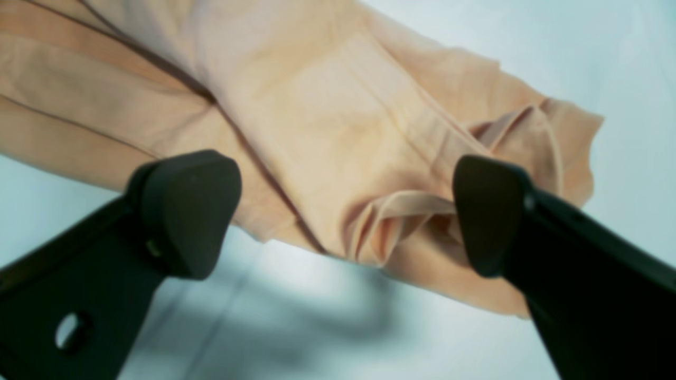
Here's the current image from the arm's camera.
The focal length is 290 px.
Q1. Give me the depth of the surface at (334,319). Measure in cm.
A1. 18.0 centimetres.

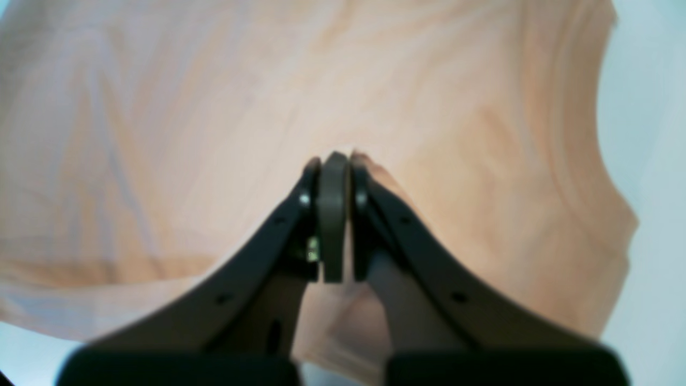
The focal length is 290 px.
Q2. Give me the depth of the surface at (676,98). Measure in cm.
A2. 16.4 centimetres.

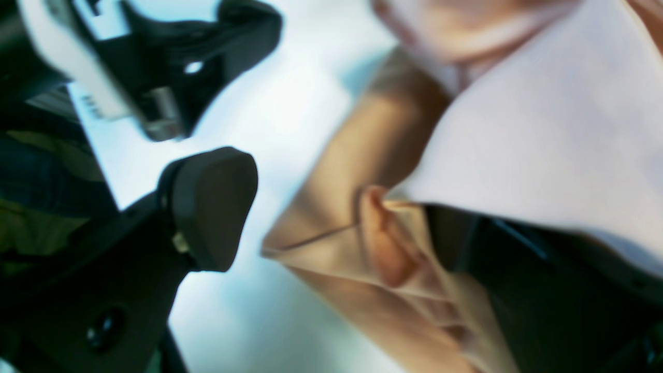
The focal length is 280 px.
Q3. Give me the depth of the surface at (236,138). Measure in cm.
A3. 22.8 centimetres.

